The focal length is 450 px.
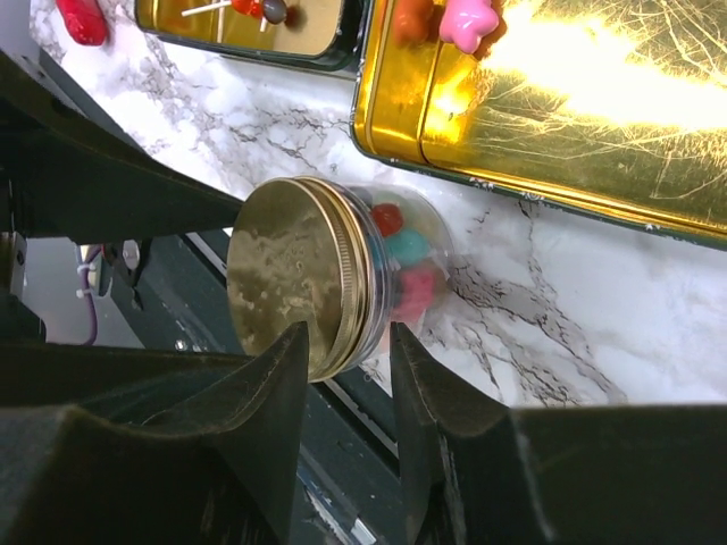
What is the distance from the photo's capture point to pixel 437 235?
0.657 ft

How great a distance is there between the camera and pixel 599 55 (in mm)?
156

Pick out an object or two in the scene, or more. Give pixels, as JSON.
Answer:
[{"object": "small clear jar", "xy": [398, 256]}]

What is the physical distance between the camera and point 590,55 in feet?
0.516

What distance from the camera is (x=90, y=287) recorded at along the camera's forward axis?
0.484 meters

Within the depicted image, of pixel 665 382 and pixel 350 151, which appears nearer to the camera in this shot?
pixel 665 382

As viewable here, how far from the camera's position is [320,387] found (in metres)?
0.279

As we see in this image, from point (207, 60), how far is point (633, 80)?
0.884ft

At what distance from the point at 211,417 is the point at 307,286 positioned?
95 millimetres

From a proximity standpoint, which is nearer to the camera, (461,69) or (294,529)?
(461,69)

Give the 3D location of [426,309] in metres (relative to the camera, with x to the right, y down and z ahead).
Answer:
(0.027, 0.016, 0.204)

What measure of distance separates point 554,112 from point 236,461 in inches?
6.36

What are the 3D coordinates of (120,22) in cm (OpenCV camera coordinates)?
(-21.1, -21.7, 37.9)

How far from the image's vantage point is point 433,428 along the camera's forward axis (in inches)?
2.45

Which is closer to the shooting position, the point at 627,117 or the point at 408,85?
the point at 627,117

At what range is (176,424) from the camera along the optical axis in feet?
0.222

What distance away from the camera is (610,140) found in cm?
15.6

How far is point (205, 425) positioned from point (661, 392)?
0.161 metres
